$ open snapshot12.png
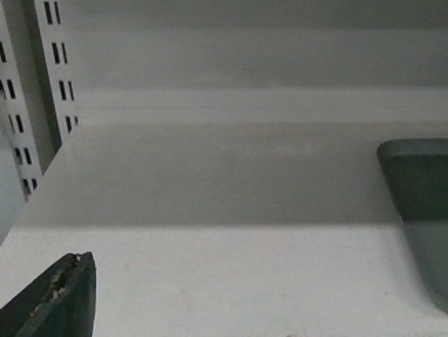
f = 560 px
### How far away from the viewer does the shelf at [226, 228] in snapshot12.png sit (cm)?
The camera is 52.0 cm from the shelf at [226, 228] in snapshot12.png.

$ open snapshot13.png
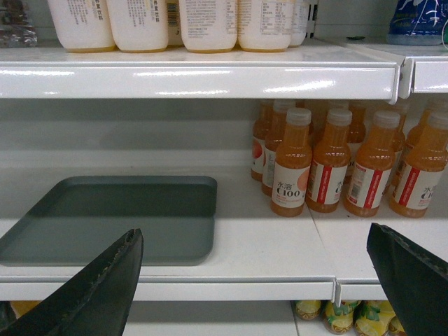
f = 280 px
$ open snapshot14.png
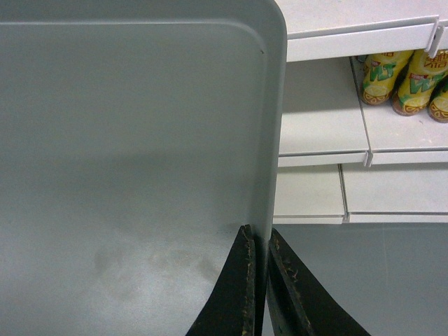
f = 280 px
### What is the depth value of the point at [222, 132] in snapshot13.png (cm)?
I'd estimate 64.7 cm.

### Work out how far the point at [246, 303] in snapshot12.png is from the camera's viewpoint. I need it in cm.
Depth: 44.0 cm.

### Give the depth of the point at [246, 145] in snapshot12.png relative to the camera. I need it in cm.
64.4 cm or so.

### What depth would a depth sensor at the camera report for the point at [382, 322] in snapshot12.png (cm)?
It's roughly 41.4 cm from the lens.

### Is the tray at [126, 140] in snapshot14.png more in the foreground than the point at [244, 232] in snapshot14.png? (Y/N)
N.

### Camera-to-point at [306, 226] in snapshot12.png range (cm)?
Around 51.4 cm.

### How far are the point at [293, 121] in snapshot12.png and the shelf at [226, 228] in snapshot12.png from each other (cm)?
About 21.2 cm, straight-line.

